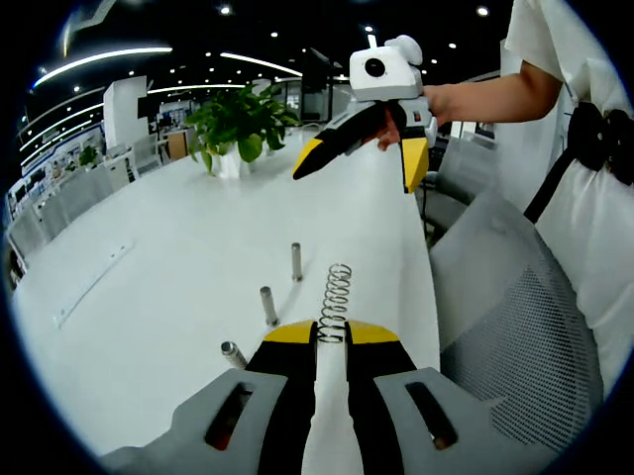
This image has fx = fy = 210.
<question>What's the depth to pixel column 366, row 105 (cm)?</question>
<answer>20.8</answer>
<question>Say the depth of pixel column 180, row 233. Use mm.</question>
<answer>363</answer>
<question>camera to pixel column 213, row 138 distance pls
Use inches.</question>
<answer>20.1</answer>
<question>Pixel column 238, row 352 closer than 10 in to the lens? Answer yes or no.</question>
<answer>Yes.</answer>
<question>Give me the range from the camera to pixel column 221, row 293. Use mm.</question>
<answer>257</answer>
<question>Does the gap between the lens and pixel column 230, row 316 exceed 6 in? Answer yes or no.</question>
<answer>Yes.</answer>
